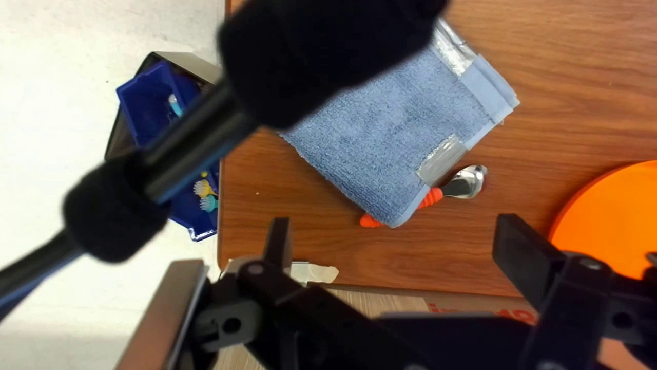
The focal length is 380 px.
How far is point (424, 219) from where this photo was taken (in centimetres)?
37.4

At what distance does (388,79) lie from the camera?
30.1 cm

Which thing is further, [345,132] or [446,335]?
[345,132]

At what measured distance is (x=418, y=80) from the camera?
0.306 meters

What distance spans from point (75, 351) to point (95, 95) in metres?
0.956

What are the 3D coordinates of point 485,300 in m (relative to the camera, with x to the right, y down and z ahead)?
(0.166, 0.122, 0.402)

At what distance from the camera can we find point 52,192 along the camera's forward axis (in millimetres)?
1238

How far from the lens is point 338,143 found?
0.306 m

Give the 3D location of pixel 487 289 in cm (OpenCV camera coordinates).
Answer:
(17.1, 11.1, 40.6)

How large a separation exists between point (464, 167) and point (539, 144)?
74 millimetres

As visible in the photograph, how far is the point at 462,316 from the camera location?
0.095 meters

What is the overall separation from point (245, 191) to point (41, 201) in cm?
124.2

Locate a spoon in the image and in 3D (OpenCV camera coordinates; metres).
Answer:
(464, 182), at (0.127, -0.004, 0.355)

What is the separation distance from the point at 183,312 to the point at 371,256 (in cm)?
30.7

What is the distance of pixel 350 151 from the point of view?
0.309m

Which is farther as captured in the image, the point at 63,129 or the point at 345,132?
the point at 63,129

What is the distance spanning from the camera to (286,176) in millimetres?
356
